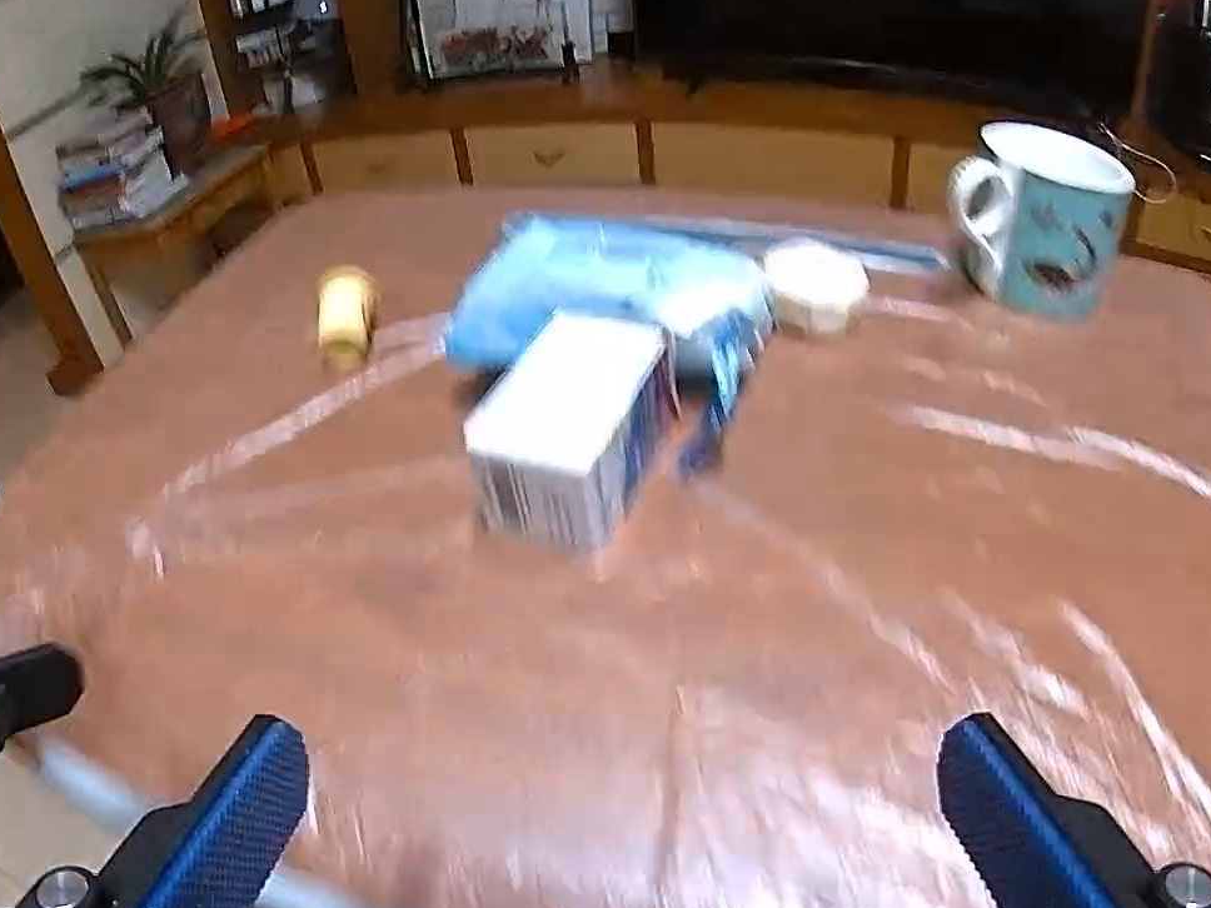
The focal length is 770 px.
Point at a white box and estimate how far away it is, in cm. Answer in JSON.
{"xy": [571, 423], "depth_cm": 25.6}
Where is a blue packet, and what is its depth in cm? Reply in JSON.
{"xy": [591, 274], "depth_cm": 30.5}
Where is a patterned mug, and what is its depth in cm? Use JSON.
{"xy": [1041, 216], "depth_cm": 32.5}
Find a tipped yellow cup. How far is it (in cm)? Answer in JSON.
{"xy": [347, 312], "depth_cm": 36.4}
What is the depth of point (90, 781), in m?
0.197
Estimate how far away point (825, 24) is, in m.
1.486
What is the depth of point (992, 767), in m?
0.093
